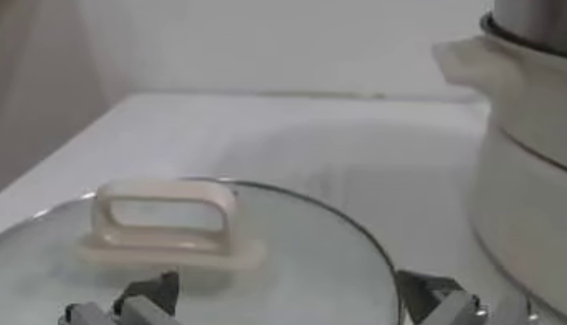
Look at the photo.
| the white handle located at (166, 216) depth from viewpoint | 35.8 cm. |
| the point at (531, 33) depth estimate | 29.6 cm. |
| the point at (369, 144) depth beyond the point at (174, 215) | 20.8 cm. |
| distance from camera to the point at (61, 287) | 33.7 cm. |
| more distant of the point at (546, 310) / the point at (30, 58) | The point at (30, 58). |
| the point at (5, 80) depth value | 75.6 cm. |
